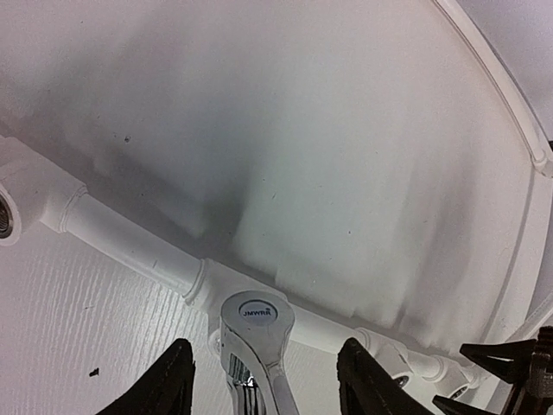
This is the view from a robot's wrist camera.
the chrome faucet at <257, 333> left-right offset: 0.5 cm to the left
